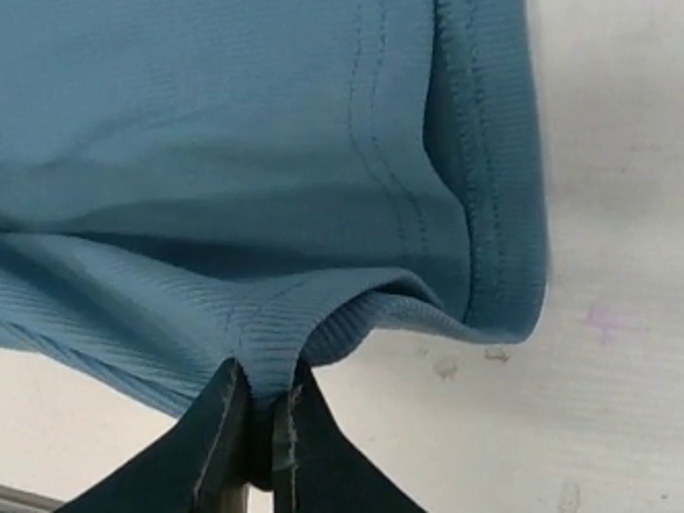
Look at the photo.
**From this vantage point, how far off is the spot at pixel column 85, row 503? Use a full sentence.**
From where the picture was taken, the spot at pixel column 85, row 503 is about 0.080 m away.

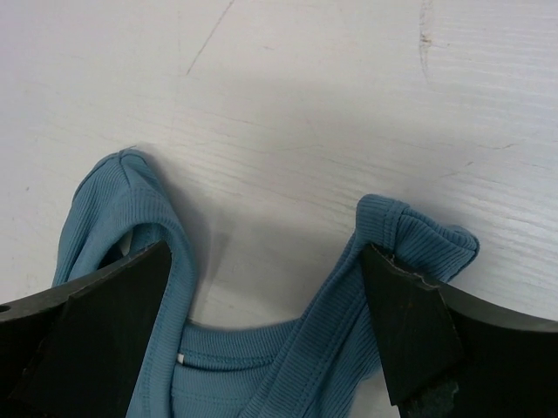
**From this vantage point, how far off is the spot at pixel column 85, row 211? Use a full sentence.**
From where the picture was taken, the spot at pixel column 85, row 211 is about 0.191 m away.

